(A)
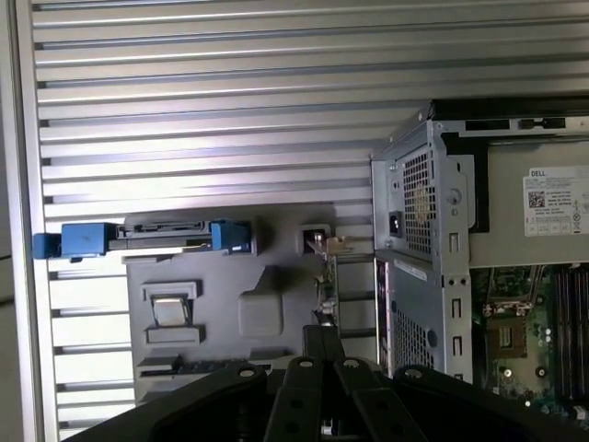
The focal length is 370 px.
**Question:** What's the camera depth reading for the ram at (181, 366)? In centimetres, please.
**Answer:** 36.5

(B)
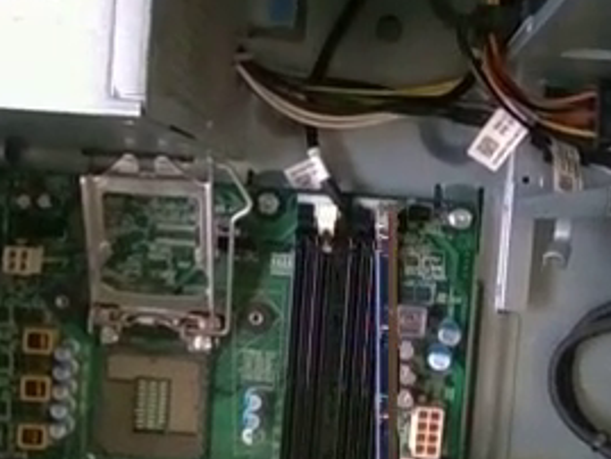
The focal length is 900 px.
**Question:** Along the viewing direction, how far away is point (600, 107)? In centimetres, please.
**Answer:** 30.8

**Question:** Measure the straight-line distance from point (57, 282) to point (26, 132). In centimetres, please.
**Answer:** 7.5

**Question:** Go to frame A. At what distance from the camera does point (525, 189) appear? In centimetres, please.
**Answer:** 22.4

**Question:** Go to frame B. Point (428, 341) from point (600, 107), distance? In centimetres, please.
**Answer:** 10.4

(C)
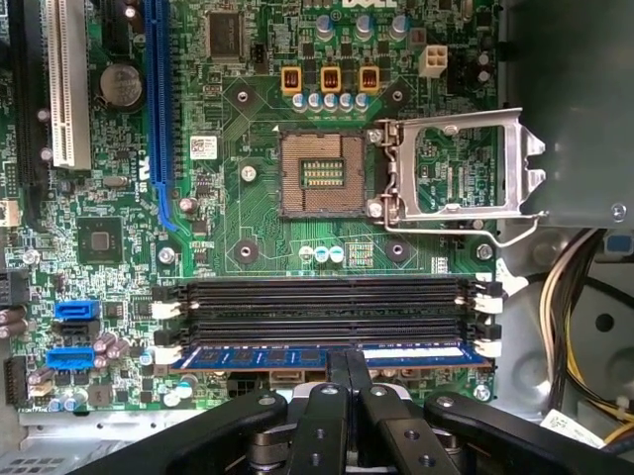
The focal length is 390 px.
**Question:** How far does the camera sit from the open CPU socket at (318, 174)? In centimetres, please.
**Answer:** 19.1

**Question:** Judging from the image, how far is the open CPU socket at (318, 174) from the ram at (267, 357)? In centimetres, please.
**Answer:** 9.0

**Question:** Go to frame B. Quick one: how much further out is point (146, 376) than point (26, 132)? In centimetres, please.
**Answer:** 5.2

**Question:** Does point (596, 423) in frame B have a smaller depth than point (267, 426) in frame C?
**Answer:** no

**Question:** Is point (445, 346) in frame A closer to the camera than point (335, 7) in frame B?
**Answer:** yes

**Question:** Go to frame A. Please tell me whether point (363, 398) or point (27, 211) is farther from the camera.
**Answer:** point (27, 211)

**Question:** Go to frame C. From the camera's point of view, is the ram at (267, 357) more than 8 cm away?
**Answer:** yes

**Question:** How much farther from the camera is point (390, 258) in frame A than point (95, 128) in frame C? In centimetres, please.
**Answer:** 12.4

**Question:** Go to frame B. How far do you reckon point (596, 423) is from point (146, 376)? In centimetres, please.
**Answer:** 17.4

